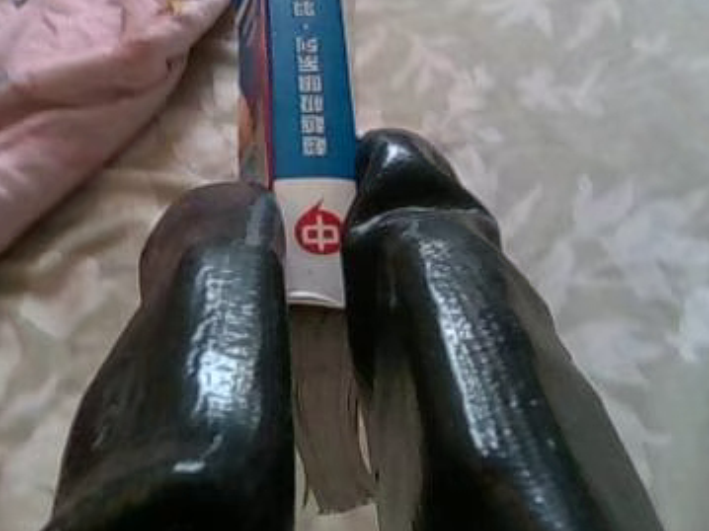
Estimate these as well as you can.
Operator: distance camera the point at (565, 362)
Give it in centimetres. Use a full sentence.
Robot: The point at (565, 362) appears at a camera distance of 6.7 cm.
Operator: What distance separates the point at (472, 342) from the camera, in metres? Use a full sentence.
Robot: Looking through the camera, the point at (472, 342) is about 0.064 m away.
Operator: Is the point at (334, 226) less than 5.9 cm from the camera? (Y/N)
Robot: N
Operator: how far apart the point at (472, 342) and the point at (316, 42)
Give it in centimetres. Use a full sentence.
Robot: The vector from the point at (472, 342) to the point at (316, 42) has a length of 6.0 cm.
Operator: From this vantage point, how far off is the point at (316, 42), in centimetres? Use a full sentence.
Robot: The estimated depth of the point at (316, 42) from the camera is 10.9 cm.
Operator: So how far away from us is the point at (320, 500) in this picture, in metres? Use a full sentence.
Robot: From the viewpoint of this photo, the point at (320, 500) is 0.100 m away.
